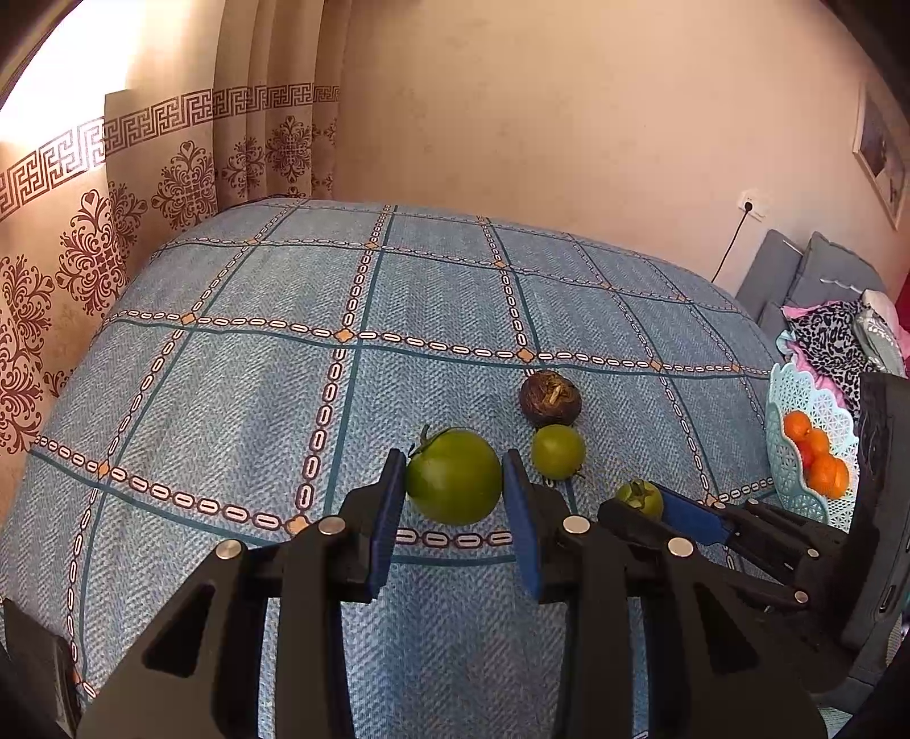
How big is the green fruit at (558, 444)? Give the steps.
Actual size ≈ 2.9 cm
Endpoints: (558, 424), (558, 480)
Size in pixels = 480 - 424 = 56 px
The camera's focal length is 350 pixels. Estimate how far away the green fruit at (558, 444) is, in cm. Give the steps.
Depth = focal length × actual size / size in pixels = 350 × 2.9 / 56 = 18.1 cm
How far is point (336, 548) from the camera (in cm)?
7.1
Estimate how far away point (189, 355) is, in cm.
18.3
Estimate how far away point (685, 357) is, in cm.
28.6
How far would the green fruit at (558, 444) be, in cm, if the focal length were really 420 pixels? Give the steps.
Depth = focal length × actual size / size in pixels = 420 × 2.9 / 56 = 21.8 cm
